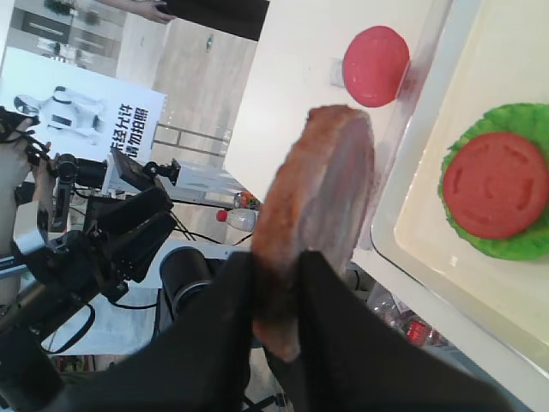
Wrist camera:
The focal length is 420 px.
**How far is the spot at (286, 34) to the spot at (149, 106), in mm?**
2085 millimeters

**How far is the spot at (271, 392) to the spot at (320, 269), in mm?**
2217 millimeters

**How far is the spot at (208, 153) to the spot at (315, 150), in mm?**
3002 millimeters

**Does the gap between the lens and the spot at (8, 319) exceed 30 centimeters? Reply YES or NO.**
YES

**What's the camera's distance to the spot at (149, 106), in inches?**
102.5 inches

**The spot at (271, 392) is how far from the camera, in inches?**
82.5 inches

